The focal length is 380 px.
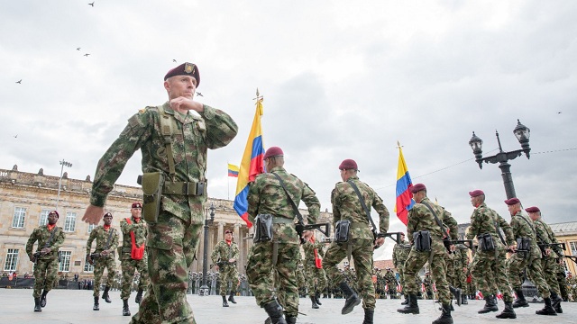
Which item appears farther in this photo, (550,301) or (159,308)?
(550,301)

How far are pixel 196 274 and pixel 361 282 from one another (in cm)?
2420

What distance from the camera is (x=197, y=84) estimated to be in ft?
11.8

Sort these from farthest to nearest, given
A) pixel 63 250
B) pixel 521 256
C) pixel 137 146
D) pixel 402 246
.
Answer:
1. pixel 63 250
2. pixel 402 246
3. pixel 521 256
4. pixel 137 146

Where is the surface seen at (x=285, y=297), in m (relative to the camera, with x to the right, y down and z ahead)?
(-0.04, 1.77, 4.95)

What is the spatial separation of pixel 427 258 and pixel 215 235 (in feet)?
150

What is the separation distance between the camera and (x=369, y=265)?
5.89m

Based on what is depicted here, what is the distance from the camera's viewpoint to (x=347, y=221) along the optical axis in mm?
5844

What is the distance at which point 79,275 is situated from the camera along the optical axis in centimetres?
3778

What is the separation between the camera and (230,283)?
13336 millimetres

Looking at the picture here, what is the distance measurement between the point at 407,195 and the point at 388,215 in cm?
860

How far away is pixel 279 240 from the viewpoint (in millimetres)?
5062

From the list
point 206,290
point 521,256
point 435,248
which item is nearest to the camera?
point 435,248

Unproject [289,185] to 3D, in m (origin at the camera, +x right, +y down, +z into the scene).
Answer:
(0.02, 0.35, 5.49)

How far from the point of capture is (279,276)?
5.09 meters

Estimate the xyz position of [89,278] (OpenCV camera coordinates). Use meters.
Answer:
(-19.76, 11.60, 37.69)

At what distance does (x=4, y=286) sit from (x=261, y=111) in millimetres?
25803

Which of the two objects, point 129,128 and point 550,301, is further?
point 550,301

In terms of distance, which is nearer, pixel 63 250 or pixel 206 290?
pixel 206 290

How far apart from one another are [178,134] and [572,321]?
269 inches

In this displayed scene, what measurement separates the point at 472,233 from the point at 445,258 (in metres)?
1.60

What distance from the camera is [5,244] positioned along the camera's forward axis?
35.8 metres

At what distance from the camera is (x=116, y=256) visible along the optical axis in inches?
1511
